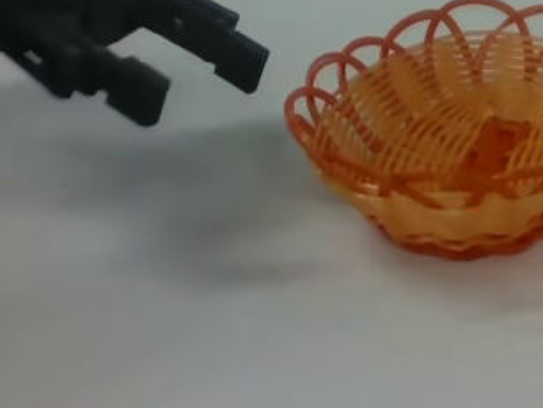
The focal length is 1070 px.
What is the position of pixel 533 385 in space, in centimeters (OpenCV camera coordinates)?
(7.3, 5.1, 30.0)

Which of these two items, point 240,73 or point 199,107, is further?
point 199,107

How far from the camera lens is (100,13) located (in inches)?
16.14

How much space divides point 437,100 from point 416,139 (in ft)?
0.077

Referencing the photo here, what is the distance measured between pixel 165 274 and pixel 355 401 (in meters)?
0.099

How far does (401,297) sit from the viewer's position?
0.346m

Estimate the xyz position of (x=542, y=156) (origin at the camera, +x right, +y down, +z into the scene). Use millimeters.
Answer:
(97, -17, 379)

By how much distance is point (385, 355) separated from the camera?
0.320 m

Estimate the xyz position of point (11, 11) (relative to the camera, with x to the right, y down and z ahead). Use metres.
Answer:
(-0.092, -0.069, 0.392)

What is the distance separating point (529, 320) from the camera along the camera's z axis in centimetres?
32.7

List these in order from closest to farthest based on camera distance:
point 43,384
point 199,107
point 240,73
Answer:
point 43,384 < point 240,73 < point 199,107

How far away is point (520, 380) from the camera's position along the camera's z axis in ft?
0.991

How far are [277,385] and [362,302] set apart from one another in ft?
0.155

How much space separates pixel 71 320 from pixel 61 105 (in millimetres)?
192

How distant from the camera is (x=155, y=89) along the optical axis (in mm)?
376

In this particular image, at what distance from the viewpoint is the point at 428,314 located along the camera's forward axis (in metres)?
0.336

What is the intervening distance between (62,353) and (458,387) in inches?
4.77

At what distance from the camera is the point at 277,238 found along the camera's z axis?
0.389 meters

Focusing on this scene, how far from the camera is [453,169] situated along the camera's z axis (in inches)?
15.28

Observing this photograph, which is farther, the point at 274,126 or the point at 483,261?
the point at 274,126

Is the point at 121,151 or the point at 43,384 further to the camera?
the point at 121,151

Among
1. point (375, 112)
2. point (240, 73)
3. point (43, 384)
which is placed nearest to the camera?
point (43, 384)

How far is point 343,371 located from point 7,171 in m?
0.208
